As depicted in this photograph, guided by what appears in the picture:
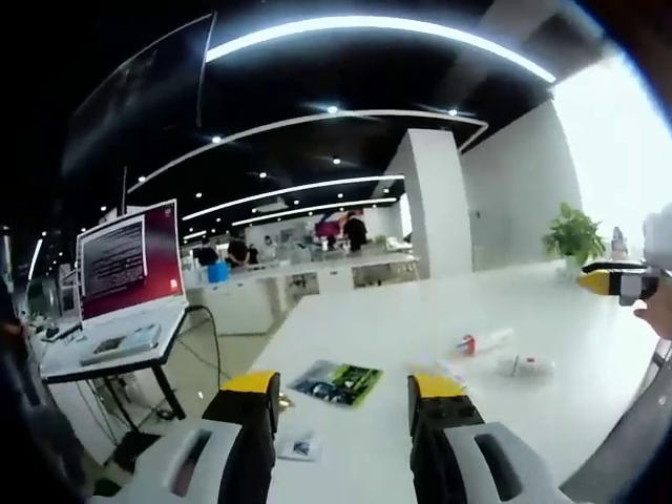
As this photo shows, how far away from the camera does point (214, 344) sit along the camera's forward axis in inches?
93.85

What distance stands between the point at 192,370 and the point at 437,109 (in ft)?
13.733

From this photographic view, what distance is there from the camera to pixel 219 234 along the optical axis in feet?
16.476

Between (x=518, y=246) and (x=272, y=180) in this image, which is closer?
(x=518, y=246)

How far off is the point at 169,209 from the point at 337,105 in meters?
2.605

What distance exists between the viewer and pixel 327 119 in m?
2.487

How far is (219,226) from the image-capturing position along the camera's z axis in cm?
498.4

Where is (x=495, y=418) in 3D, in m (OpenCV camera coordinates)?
(0.213, 0.206, 0.212)

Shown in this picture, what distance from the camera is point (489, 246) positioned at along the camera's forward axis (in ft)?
9.597

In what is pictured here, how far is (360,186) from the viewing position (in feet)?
16.040

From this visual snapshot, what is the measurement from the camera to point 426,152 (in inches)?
99.01

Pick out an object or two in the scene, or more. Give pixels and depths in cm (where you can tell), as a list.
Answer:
- red cap [470, 344]: 39.5 cm
- green packet [338, 382]: 39.3 cm
- big white table [420, 315]: 68.5 cm
- green plant [572, 236]
- small card [296, 447]: 23.5 cm
- laptop [126, 276]

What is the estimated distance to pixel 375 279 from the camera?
3.428 m

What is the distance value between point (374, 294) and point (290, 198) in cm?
455.5

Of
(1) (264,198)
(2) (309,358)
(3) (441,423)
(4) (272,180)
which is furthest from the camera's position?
(1) (264,198)

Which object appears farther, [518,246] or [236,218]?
[236,218]

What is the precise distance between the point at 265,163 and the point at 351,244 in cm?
227.0

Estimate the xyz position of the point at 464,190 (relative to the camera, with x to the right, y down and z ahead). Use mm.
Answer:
(1629, -1141, 2578)
